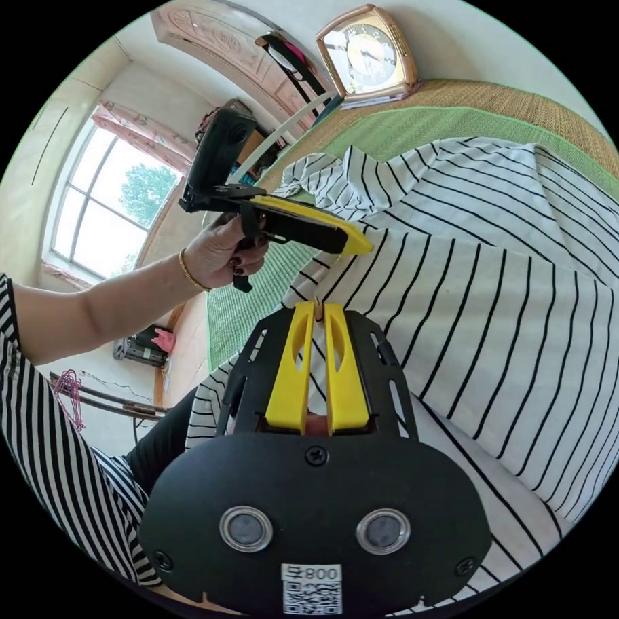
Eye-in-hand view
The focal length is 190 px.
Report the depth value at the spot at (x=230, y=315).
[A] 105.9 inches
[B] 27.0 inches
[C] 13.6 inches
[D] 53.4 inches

C

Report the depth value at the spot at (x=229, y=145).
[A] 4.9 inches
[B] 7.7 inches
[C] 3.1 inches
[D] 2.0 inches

A

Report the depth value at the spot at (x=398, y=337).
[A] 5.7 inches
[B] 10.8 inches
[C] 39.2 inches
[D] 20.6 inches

A

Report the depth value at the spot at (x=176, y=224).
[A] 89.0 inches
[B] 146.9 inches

A

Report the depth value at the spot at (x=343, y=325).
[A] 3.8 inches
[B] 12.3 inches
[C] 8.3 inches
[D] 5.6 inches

A

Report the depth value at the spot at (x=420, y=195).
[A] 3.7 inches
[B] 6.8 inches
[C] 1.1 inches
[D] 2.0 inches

B

